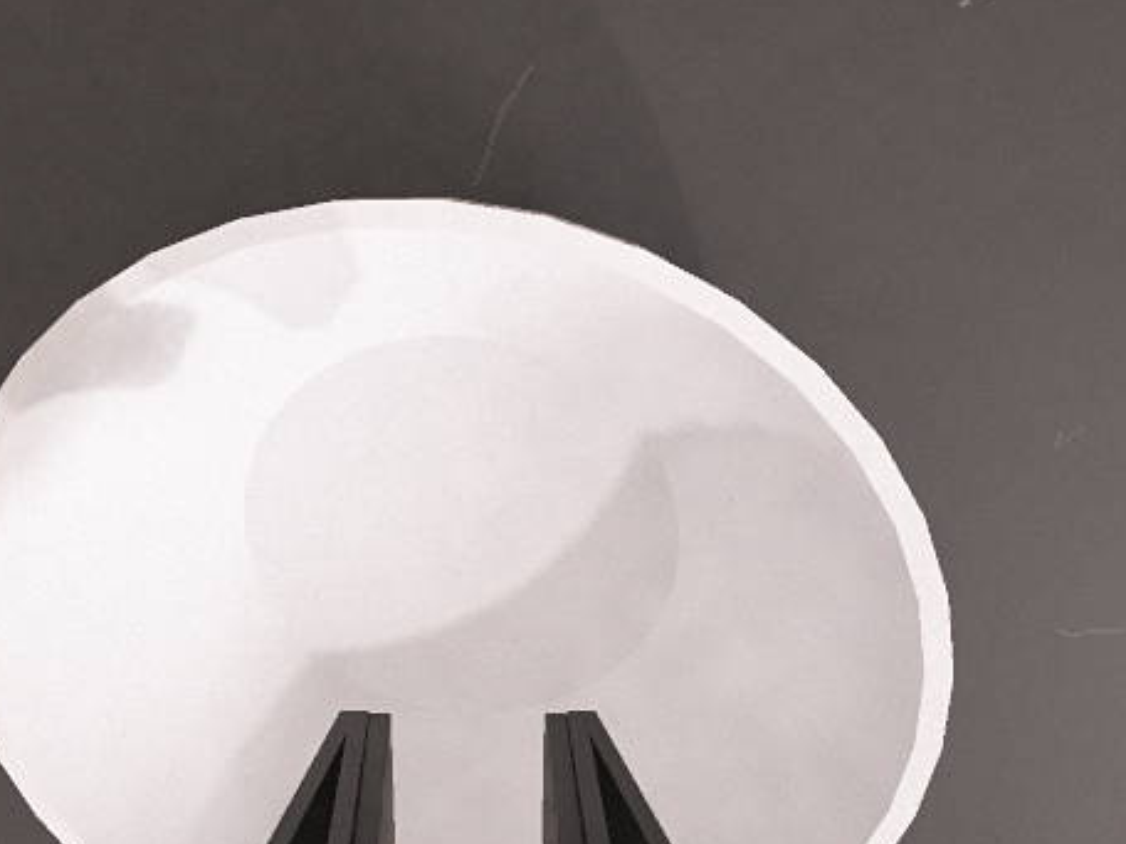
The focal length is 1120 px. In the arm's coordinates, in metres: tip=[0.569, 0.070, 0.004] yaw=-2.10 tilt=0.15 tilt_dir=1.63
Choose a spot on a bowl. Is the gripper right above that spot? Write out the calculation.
Bowl: pixel (445, 571)
Where the gripper would land: (503, 549)
Gap right in the image ≈ -0.008 m
Gap up in the image ≈ -0.004 m
Image right, in the arm's axes = (cos(yaw), sin(yaw)) = (cos(-2.10), sin(-2.10)) = (-0.505, -0.863)
Image up, in the arm's axes = (-sin(yaw), cos(yaw)) = (0.863, -0.505)
Move = gap right · image right + gap up · image up = -0.008 · (-0.505, -0.863) + (-0.004) · (0.863, -0.505) = (0.001, 0.009) m
Target = tip + move = (0.569, 0.070) + (0.001, 0.009) = (0.570, 0.079) m
Length of the move = √(0.001² + 0.009²) = 0.009 m
Lined up (within 0.02 m)? 0.009 < 0.02, so yes
